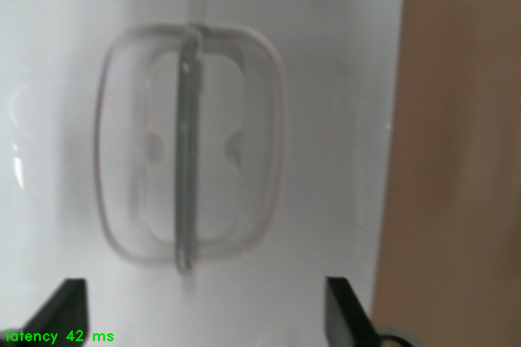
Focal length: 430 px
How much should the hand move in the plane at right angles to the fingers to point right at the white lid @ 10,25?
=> Left by 9.4 cm and up by 10.7 cm.
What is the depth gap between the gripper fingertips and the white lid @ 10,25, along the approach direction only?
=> Around 4.3 cm.
